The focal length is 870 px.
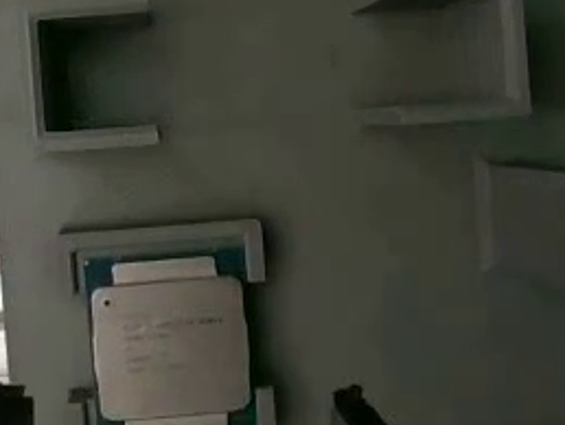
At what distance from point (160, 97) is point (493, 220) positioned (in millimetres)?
103

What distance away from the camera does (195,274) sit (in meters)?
0.243

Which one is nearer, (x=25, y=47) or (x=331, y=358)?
(x=25, y=47)

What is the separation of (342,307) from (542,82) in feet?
0.291

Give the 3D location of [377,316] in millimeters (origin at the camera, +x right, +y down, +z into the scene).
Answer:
(27, 30, 267)

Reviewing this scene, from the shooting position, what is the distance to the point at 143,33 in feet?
0.808

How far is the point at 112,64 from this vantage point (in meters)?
0.245

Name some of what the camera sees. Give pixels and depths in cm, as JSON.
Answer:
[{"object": "cpu", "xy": [171, 351], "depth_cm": 24.2}]

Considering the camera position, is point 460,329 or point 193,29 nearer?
point 193,29

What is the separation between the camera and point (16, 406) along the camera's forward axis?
14.5 centimetres

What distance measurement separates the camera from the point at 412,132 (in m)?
0.263

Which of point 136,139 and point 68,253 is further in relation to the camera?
point 68,253

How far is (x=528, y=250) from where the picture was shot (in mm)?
247

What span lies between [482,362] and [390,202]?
2.18 inches

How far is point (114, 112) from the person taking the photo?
9.72 inches

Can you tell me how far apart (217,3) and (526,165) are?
9.8cm

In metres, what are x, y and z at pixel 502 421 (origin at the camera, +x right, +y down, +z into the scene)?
(0.064, 0.061, 0.278)

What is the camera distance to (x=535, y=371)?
278mm
